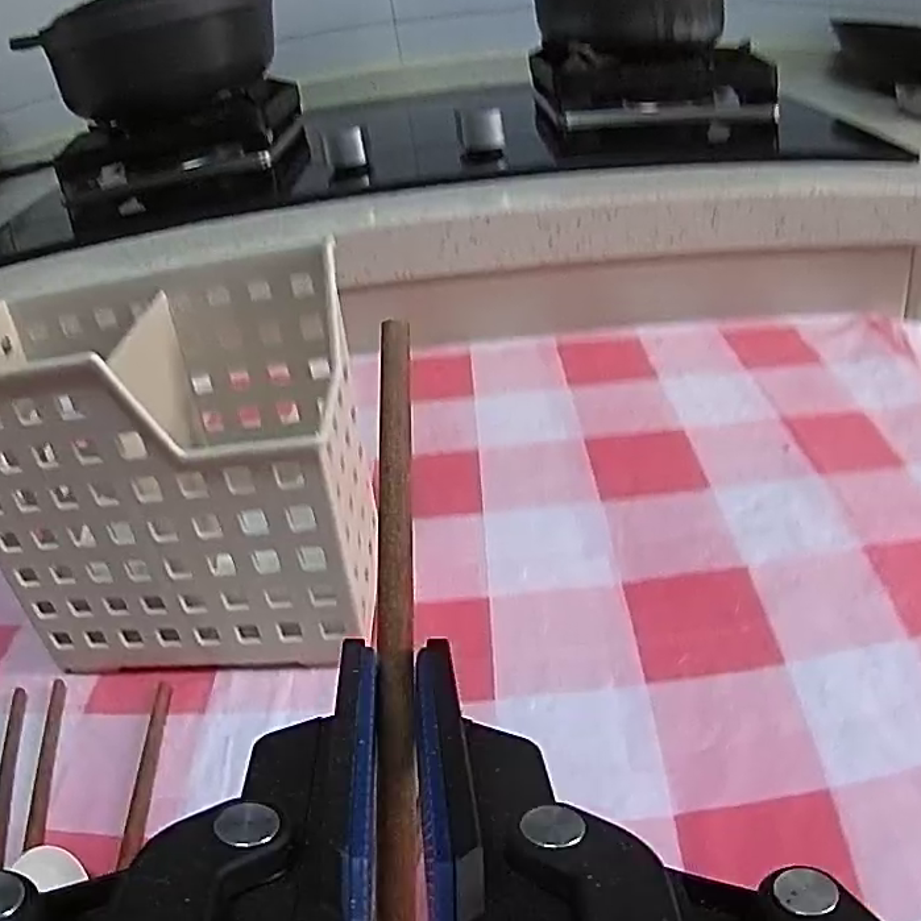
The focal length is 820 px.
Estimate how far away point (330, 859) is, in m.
0.073
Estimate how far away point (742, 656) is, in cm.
28.5
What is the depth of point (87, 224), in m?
0.618
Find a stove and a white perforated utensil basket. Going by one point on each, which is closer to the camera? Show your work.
Stove: pixel (580, 112), depth: about 64.5 cm
White perforated utensil basket: pixel (156, 451), depth: about 26.1 cm
Compare the depths: 26.1 < 64.5
Closer to the camera: white perforated utensil basket
